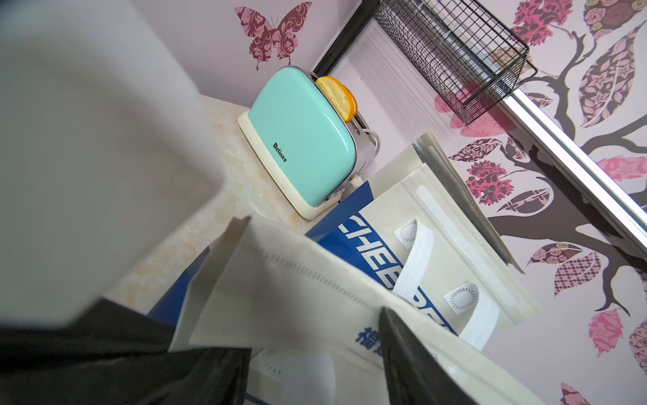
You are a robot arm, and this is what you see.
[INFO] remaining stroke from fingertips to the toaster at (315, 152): 363 millimeters
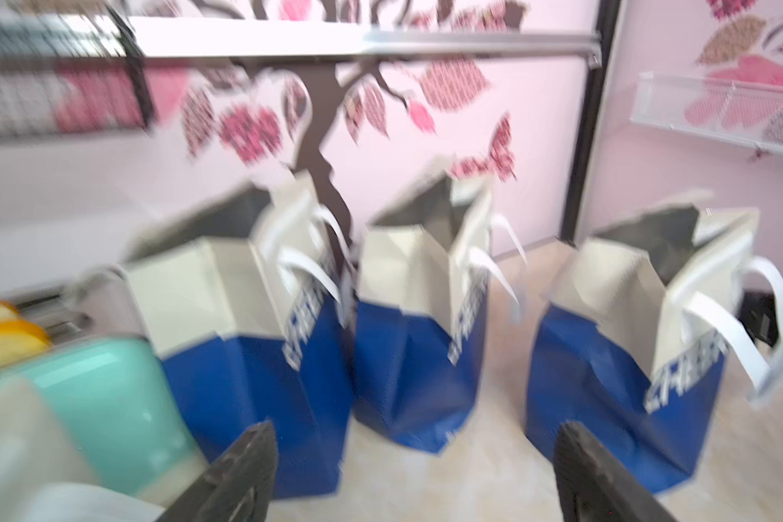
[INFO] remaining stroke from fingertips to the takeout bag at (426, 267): 230 millimeters
